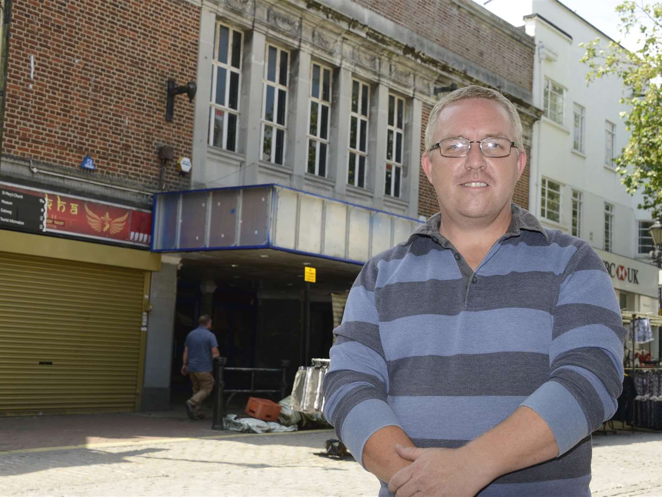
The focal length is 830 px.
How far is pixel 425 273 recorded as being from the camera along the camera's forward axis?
2.15 m

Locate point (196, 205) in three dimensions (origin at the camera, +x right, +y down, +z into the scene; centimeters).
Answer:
(-255, -80, 1567)

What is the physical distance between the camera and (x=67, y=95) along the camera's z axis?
1471 cm

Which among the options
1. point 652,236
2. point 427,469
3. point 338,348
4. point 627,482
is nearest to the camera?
point 427,469

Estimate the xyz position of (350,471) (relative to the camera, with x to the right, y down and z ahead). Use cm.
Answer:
(22, 263, 980)

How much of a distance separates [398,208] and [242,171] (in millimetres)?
5260

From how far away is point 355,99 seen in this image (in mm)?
20417

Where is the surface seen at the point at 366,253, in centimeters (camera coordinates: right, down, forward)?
(72, 11, 1704)

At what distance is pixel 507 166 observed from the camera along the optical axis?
2171mm

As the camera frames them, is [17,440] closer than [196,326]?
Yes

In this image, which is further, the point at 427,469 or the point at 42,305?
the point at 42,305

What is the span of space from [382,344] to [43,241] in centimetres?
1306

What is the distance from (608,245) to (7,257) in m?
23.5

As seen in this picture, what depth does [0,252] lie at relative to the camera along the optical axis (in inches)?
547

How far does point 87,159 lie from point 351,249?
5.34 metres

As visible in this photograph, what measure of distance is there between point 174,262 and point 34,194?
3389 millimetres

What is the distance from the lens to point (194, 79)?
659 inches

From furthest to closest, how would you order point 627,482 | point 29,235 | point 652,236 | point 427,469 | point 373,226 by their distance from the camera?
point 652,236 > point 373,226 > point 29,235 > point 627,482 > point 427,469

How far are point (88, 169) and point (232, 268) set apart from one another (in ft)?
16.3

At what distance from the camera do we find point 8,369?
1403 cm

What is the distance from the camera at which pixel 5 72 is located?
10490 millimetres

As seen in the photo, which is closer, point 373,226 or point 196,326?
point 373,226

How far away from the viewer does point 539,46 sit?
27333mm
